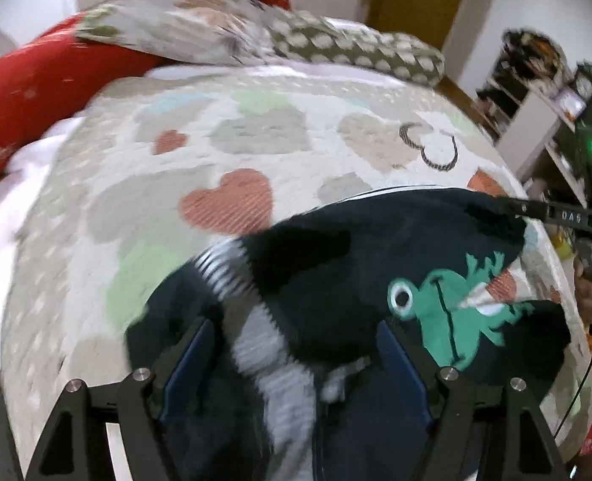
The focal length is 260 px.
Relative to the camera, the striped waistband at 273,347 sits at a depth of 16 centimeters.
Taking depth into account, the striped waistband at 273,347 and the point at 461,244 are 22 centimeters apart.
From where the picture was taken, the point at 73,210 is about 21 centimeters away.
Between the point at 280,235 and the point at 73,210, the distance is 23 centimeters.
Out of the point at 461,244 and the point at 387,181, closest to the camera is the point at 461,244.
